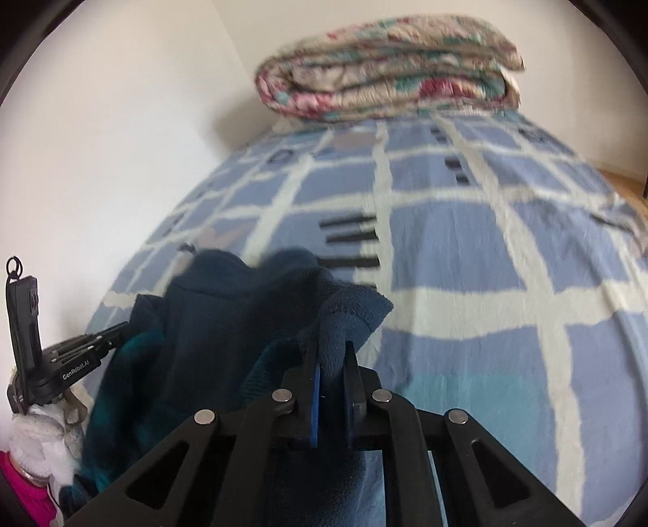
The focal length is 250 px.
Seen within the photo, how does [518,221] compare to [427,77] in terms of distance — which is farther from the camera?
[427,77]

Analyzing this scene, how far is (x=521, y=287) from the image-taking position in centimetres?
15.1

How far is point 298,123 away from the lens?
0.617 meters

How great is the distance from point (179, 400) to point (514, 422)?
0.774 feet

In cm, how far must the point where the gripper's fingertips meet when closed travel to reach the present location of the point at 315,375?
4.4

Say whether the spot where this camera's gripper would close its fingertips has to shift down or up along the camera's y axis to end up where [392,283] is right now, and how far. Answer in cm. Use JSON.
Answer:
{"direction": "up", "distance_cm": 3.4}

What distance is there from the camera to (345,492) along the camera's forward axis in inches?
3.15

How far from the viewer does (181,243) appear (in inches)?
15.19

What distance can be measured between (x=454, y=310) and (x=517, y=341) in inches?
2.12

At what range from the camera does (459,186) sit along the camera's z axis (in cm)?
25.6

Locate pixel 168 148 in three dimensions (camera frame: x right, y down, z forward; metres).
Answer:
(-0.481, -0.404, 0.566)

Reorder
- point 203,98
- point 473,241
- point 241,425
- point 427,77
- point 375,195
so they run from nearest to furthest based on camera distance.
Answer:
1. point 241,425
2. point 473,241
3. point 375,195
4. point 427,77
5. point 203,98

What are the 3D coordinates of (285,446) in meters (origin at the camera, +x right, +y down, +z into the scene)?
(-0.012, 0.048, 0.060)

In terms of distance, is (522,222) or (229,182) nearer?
(522,222)

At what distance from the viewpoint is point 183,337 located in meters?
0.194

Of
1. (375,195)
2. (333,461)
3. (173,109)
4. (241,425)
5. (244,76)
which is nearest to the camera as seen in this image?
(241,425)

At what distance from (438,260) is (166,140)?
0.794 meters

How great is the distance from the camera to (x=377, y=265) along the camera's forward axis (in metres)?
0.214

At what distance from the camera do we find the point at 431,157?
32.3 cm

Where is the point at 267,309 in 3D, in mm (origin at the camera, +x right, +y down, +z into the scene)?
(-45, 22, 187)

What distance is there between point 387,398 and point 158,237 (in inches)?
23.52

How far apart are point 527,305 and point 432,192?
6.91 inches

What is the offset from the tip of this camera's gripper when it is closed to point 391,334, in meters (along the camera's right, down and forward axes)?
(0.044, 0.001, 0.038)

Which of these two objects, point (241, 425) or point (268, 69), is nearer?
point (241, 425)

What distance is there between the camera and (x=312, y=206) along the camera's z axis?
12.46 inches

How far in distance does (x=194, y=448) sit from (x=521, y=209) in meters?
0.313

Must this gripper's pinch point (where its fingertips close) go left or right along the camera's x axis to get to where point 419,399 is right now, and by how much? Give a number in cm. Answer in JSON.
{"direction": "right", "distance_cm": 5.6}
